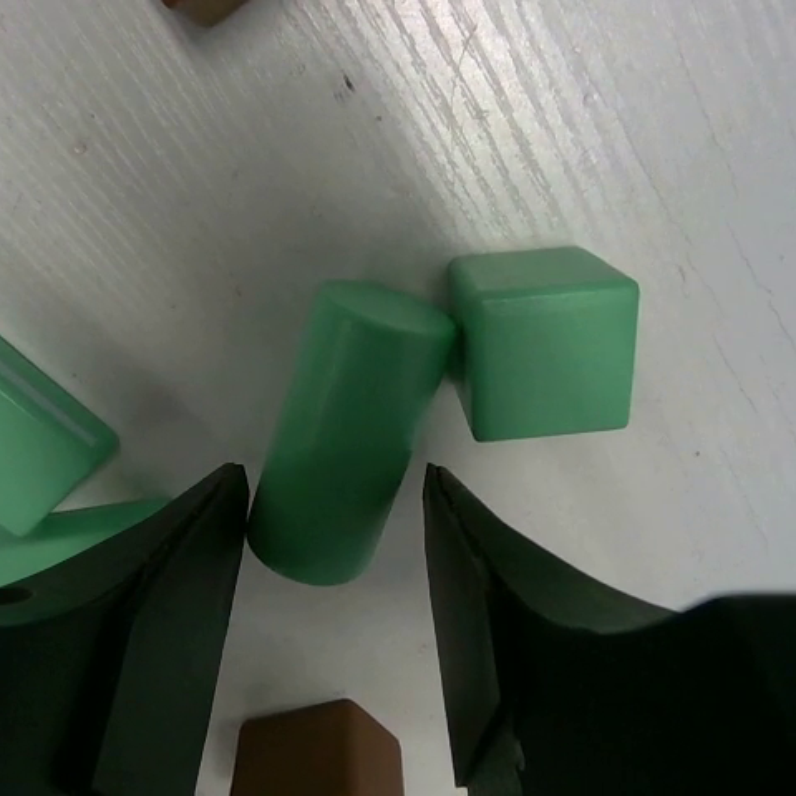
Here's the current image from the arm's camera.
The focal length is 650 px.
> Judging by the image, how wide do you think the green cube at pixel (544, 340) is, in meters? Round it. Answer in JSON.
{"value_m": 0.03}
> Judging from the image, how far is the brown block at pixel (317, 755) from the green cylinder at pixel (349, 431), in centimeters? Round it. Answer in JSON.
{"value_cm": 11}
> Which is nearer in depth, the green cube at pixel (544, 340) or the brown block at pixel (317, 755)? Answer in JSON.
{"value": "green cube"}
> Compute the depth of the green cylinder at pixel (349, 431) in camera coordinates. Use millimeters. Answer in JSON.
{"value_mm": 123}
